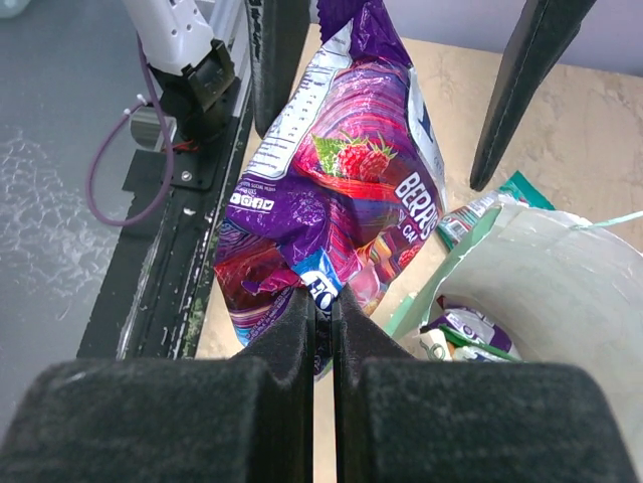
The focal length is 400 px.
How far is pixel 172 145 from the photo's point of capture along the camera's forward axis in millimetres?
533

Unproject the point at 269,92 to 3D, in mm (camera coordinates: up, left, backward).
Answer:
(53, 20, -135)

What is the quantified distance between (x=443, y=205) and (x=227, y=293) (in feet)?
0.315

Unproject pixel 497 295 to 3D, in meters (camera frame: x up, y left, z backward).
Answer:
(-0.052, -0.184, -0.425)

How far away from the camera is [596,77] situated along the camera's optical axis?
67.1cm

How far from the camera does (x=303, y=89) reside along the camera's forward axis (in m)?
0.132

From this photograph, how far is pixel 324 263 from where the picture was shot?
0.397 feet

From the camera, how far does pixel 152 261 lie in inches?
19.49

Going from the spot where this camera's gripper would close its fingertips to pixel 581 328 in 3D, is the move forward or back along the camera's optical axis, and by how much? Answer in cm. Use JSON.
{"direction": "forward", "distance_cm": 21.7}

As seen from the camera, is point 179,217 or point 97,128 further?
point 97,128

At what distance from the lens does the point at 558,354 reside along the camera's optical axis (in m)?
0.405

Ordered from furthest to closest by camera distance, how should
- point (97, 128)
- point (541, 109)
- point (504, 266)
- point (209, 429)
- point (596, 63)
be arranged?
point (596, 63) → point (541, 109) → point (97, 128) → point (504, 266) → point (209, 429)

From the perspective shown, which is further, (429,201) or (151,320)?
(151,320)

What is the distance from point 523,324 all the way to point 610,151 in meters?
0.381

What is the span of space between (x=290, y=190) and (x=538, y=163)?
23.12 inches

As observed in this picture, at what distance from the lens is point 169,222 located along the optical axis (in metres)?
0.515

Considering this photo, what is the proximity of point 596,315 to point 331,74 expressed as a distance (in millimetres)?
346

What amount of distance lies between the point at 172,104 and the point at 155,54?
2.42 inches

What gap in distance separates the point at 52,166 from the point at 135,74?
0.187 meters

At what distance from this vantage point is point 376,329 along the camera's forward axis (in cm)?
9.7

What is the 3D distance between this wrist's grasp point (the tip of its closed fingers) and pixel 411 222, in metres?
0.042

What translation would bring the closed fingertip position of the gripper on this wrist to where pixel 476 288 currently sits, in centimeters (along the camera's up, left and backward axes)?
(-3.0, -16.5, -28.4)

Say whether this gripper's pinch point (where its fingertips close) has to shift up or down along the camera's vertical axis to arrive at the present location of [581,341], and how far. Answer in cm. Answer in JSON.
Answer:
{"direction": "down", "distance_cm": 7.4}

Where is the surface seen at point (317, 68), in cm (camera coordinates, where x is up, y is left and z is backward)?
(6.0, 0.3, -13.2)

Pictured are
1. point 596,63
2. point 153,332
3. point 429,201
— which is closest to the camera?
point 429,201

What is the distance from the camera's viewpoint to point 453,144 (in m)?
0.598
